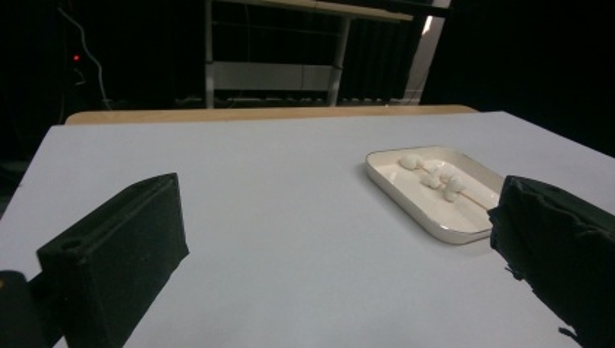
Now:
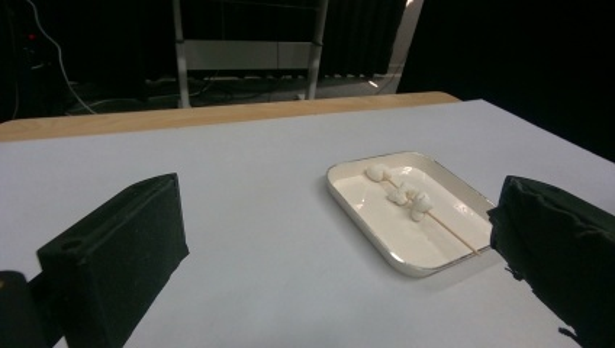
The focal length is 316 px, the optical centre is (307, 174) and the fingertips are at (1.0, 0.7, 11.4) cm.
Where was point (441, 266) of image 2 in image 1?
[481, 231]
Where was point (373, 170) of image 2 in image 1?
[407, 159]
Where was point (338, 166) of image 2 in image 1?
[375, 153]
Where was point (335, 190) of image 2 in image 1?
[376, 173]
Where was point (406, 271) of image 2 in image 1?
[448, 238]
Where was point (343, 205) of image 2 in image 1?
[383, 186]
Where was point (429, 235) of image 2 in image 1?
[463, 213]
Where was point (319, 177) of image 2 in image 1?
[357, 164]
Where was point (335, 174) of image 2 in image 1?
[373, 161]
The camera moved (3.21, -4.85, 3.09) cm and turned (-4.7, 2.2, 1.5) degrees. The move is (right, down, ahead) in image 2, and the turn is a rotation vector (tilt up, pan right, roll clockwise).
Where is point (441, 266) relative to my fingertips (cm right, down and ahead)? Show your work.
Same point in image 1: (481, 231)
Lens distortion: small
With the camera's turn undone = (481, 231) rotated by (4.7, -2.2, -1.5) degrees = (465, 199)
Disparity in y = 199 - 266 = -67 px
Pixels from centre = 199 - 174 = 25 px
Depth = (focal length * move down - pixels from centre * move ahead) / disparity = (316 * (-4.85) - 25 * 3.09) / (-67) = (-1532.6 - 77.25) / (-67) = -1609.85 / (-67) = 24.0 cm
Right of the camera = (x - centre x) * depth / focal length = (441 - 307) * 24.0 / 316 = 10.2 cm
Down from the camera = (y - centre y) * depth / focal length = (266 - 174) * 24.0 / 316 = 7.0 cm
From the fingertips = (right, down, depth) - fingertips = (10.2, 7.0, 24.0) - (1.0, 0.7, 11.4) = (9.2, 6.3, 12.6) cm
Between the fingers? no
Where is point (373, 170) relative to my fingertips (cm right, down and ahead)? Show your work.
Same point in image 1: (407, 159)
Lens distortion: small
With the camera's turn undone = (407, 159) rotated by (4.7, -2.2, -1.5) degrees = (394, 131)
Disparity in y = 131 - 170 = -39 px
Pixels from centre = 131 - 174 = -43 px
Depth = (focal length * move down - pixels from centre * move ahead) / disparity = (316 * (-4.85) - (-43) * 3.09) / (-39) = (-1532.6 - (-132.87)) / (-39) = -1399.73 / (-39) = 35.9 cm
Right of the camera = (x - centre x) * depth / focal length = (373 - 307) * 35.9 / 316 = 7.5 cm
Down from the camera = (y - centre y) * depth / focal length = (170 - 174) * 35.9 / 316 = -0.5 cm
From the fingertips = (right, down, depth) - fingertips = (7.5, -0.5, 35.9) - (1.0, 0.7, 11.4) = (6.5, -1.2, 24.5) cm
Between the fingers? no
